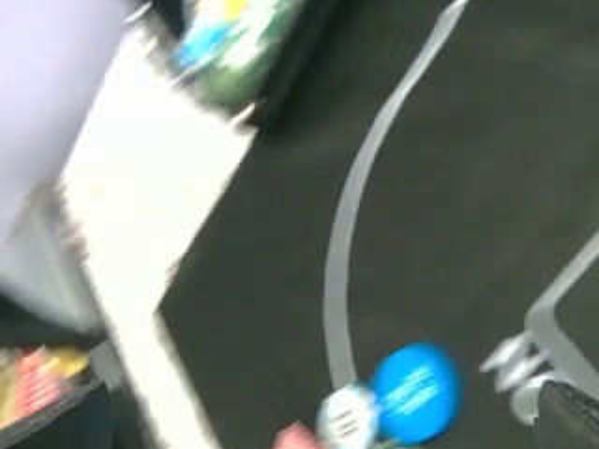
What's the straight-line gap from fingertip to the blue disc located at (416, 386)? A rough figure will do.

246 mm.

